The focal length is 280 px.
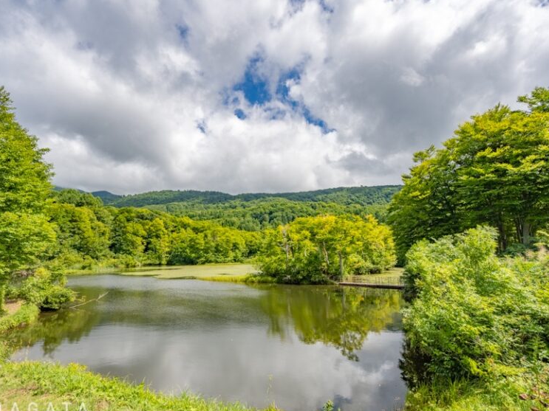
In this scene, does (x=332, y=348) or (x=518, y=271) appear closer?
(x=518, y=271)

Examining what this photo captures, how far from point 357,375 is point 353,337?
418cm

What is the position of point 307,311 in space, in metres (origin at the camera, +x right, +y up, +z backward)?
(2.18, -7.24, -19.05)

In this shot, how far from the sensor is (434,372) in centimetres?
850

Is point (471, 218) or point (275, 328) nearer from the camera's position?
point (275, 328)

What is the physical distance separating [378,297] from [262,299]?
9.59m

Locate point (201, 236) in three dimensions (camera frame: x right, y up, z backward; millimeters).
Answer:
(-17520, -7455, -64749)

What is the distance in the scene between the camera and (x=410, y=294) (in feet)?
61.5

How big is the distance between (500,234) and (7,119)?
30.5 metres

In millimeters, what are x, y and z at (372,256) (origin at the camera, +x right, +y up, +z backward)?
(13264, -7084, -39121)

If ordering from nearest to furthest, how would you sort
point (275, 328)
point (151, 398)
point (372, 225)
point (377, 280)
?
1. point (151, 398)
2. point (275, 328)
3. point (377, 280)
4. point (372, 225)

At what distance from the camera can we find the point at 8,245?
1224 cm

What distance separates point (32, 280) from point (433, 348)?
21729 mm

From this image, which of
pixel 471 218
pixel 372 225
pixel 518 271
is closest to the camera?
pixel 518 271

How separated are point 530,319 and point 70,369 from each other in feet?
37.3

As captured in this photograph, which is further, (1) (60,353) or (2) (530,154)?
(2) (530,154)

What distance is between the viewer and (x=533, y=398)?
16.3 feet

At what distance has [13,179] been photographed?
462 inches

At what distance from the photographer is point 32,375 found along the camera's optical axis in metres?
6.24

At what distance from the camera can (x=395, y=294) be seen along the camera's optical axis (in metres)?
24.5

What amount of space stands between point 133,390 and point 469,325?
750 centimetres

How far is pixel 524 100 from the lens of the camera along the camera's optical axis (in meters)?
17.1

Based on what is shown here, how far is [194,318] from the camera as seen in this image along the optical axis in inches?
645
